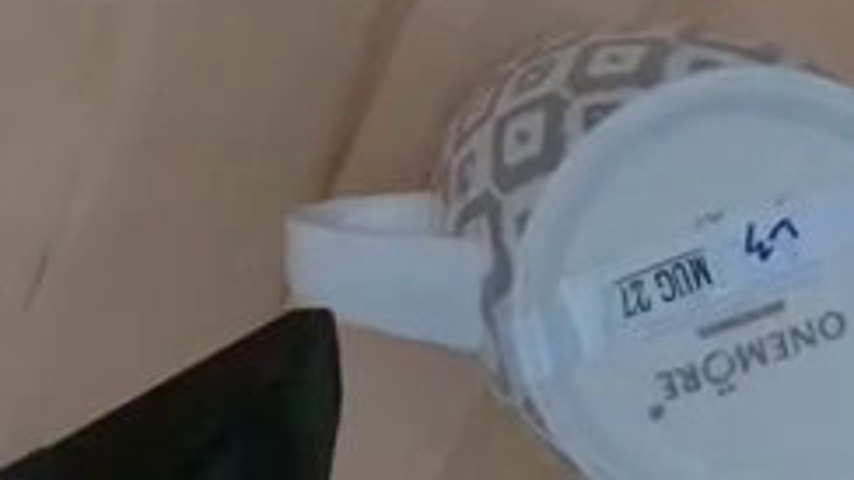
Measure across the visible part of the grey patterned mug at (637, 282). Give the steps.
Physical size ≈ 5.9 cm
Endpoints: (542, 438), (775, 59)
Apparent size = √((775 - 542)² + (438 - 59)²) = 445 px
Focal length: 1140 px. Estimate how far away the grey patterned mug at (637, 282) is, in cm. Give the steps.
Distance from the camera = focal length × physical size / apparent size = 1140 × 5.9 / 445 = 15.1 cm
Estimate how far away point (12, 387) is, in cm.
24.1
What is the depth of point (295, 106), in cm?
24.4
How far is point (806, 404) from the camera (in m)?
0.157
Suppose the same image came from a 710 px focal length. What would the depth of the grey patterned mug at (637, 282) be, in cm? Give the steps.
Distance from the camera = focal length × physical size / apparent size = 710 × 5.9 / 445 = 9.4 cm
